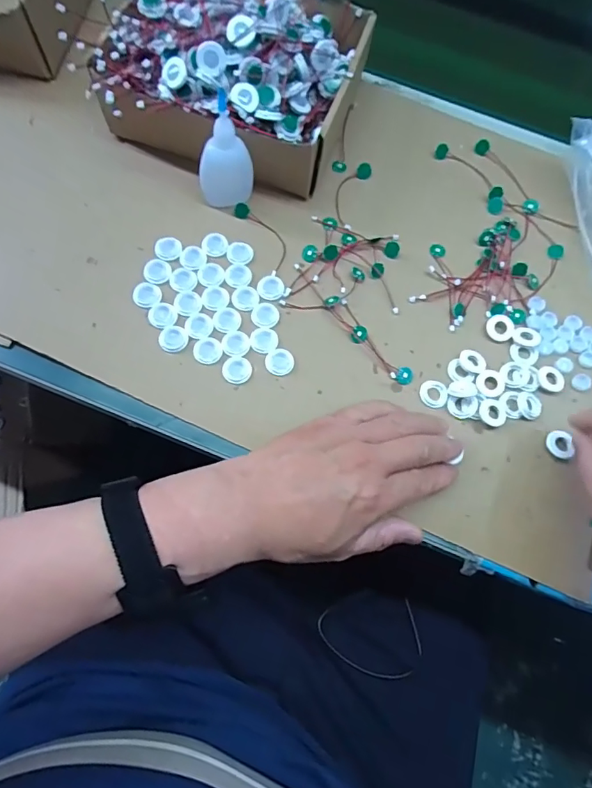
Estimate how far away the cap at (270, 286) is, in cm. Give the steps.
Edge pixels: (256, 287), (285, 287)
True size ≈ 2.5 cm
Size in the image = 285 − 256 = 29 px
Focal length ≈ 480 px
Distance from the camera = focal length × true size ÷ size in the image = 480 × 2.5 ÷ 29 = 41.4 cm
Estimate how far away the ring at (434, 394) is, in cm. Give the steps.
Edge pixels: (433, 380), (433, 409)
True size ≈ 2.4 cm
Size in the image = 409 − 380 = 29 px
Distance from the camera = focal length × true size ÷ size in the image = 480 × 2.4 ÷ 29 = 39.7 cm
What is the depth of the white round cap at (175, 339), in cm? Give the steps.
Edge pixels: (158, 339), (188, 339)
True size ≈ 2.5 cm
Size in the image = 188 − 158 = 30 px
Distance from the camera = focal length × true size ÷ size in the image = 480 × 2.5 ÷ 30 = 40.0 cm
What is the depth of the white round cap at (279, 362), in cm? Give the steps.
Edge pixels: (264, 362), (294, 362)
True size ≈ 2.5 cm
Size in the image = 294 − 264 = 30 px
Distance from the camera = focal length × true size ÷ size in the image = 480 × 2.5 ÷ 30 = 40.0 cm
